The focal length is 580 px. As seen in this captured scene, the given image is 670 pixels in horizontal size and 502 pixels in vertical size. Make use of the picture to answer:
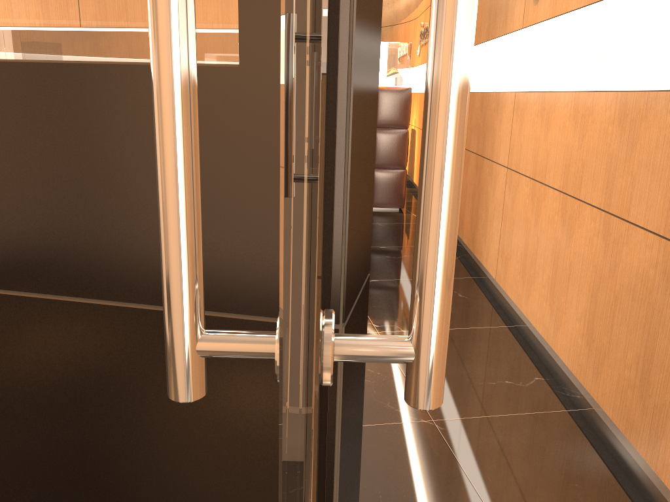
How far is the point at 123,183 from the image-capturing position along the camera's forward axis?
123cm

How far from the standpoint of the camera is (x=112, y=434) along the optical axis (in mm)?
1399

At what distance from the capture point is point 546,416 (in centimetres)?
267

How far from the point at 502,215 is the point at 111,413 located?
3.33 metres

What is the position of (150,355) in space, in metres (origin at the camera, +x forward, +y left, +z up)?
(1.32, 0.42, -0.24)

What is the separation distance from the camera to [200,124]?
116 cm

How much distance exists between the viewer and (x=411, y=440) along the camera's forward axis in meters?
2.44

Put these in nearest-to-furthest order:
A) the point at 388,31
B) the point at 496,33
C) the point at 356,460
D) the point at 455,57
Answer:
the point at 455,57, the point at 356,460, the point at 496,33, the point at 388,31

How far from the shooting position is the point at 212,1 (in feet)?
3.61

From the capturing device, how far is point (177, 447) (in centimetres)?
137

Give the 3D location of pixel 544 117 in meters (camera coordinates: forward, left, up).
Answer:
(3.36, -1.22, 0.78)

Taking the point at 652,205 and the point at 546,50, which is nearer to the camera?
the point at 652,205

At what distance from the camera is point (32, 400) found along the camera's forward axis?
1.42 m

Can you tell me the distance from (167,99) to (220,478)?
124 cm

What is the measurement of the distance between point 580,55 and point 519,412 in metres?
1.78

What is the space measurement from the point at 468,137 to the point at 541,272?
2.32m

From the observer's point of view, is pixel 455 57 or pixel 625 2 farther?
pixel 625 2

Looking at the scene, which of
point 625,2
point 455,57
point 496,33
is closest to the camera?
point 455,57

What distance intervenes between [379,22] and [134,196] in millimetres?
695

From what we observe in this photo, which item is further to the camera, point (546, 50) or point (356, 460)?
point (546, 50)

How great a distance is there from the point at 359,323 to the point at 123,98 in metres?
0.75

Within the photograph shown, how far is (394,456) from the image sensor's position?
2332mm

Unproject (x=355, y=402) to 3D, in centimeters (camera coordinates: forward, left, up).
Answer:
(151, -5, -40)
